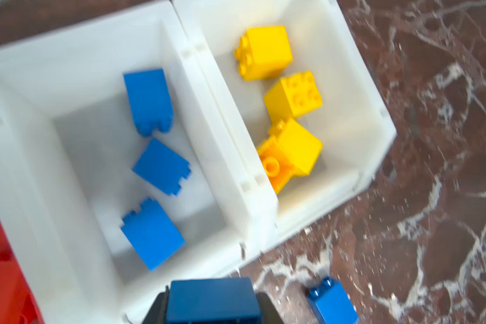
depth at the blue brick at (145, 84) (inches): 7
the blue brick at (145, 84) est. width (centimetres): 3
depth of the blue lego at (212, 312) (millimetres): 79
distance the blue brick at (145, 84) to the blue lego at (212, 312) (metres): 0.16
